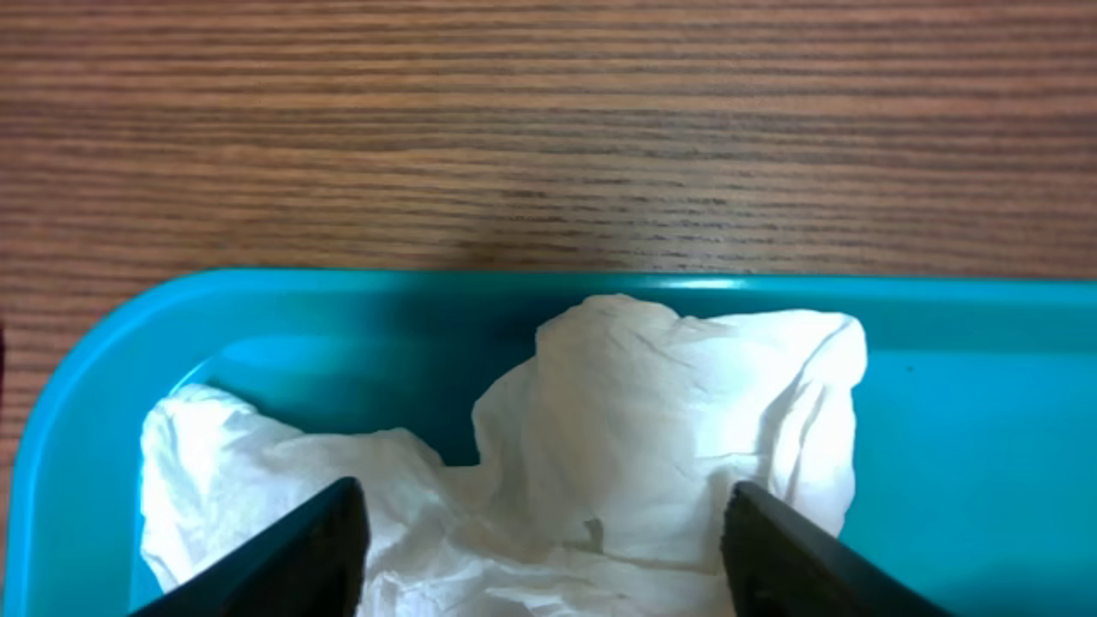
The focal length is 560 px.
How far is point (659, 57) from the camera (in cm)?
13.2
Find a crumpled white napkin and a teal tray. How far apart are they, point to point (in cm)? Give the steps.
Crumpled white napkin: pixel (652, 446), depth ≈ 9.6 cm
Teal tray: pixel (960, 427), depth ≈ 12.1 cm
Difference across the image ≈ 7.3 cm
Depth difference = 12.1 − 9.6 = 2.5 cm
Straight-line distance = √(difference across the image² + depth difference²) = √(7.3² + 2.5²) = 7.7 cm
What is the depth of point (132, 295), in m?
0.136
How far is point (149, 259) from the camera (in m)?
0.136
